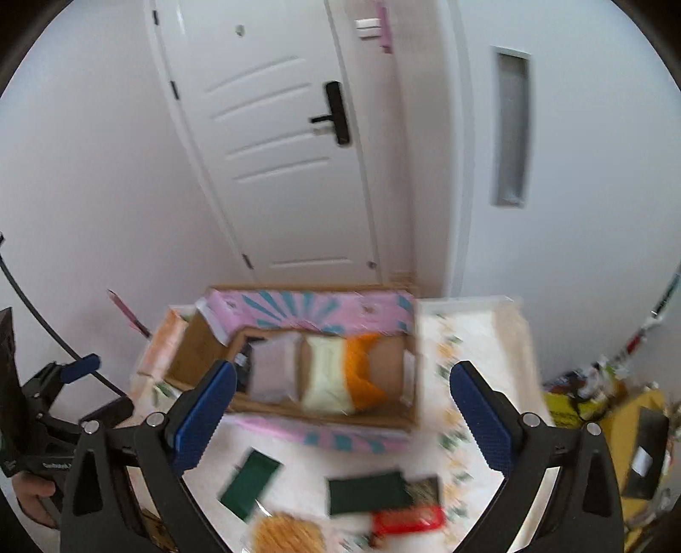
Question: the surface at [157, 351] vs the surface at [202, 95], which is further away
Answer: The surface at [202, 95]

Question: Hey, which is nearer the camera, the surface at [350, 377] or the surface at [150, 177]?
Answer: The surface at [350, 377]

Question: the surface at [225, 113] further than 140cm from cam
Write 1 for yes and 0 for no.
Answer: 0

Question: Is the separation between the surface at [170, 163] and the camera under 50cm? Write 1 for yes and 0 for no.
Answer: 0

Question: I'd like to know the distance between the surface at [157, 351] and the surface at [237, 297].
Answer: Roughly 24.6cm

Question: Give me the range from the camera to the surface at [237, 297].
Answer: Roughly 38.4cm

